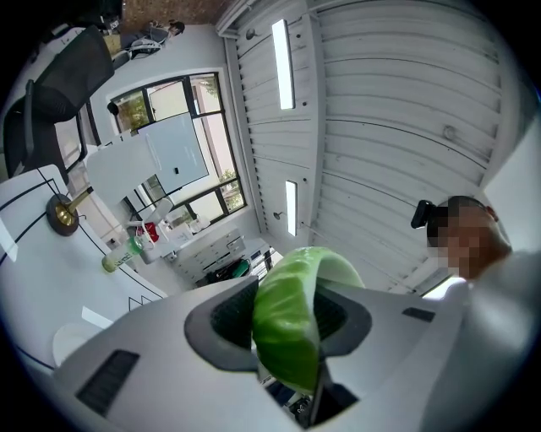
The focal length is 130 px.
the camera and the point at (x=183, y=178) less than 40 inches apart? no
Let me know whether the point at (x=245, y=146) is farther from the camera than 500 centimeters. no
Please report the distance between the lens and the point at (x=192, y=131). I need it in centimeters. That's 163.8 centimeters.
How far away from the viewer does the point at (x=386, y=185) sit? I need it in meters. That's 1.124 meters.
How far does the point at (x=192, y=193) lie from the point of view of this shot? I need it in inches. Estimated at 103.5 inches.
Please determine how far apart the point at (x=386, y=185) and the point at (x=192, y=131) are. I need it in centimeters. Roughly 281.4 centimeters in a straight line.
